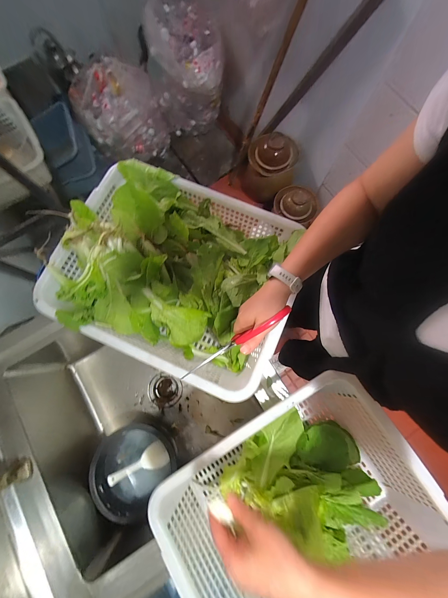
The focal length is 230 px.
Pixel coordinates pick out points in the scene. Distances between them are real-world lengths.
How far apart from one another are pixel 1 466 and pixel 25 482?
0.073m

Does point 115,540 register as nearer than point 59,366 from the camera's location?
Yes

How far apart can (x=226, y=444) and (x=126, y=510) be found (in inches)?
18.66

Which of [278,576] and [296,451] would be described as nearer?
[278,576]

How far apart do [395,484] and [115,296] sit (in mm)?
673

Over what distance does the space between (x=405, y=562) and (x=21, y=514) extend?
0.717 metres

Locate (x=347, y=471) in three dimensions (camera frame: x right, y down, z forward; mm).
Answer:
(251, 348, 467)

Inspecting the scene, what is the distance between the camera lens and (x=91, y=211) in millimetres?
495

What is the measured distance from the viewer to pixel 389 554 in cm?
41.8

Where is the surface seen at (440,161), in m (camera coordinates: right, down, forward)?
(0.177, -0.113, 0.189)

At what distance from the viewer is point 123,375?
0.815 meters

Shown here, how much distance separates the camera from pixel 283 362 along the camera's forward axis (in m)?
1.237

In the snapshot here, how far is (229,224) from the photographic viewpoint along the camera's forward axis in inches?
21.76

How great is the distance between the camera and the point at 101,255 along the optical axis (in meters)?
0.487

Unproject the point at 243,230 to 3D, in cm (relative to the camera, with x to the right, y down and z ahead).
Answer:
(4.6, -16.5, 55.2)

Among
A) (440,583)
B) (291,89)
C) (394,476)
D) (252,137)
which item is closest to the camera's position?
(440,583)

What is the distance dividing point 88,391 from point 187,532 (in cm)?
55.8

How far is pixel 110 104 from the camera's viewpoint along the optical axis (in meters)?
1.261

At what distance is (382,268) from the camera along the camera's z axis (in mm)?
256

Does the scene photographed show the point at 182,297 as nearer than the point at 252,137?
Yes

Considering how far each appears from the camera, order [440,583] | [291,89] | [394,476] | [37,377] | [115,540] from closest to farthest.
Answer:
1. [440,583]
2. [394,476]
3. [115,540]
4. [37,377]
5. [291,89]

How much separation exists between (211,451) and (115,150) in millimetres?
1624

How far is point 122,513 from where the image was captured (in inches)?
24.40
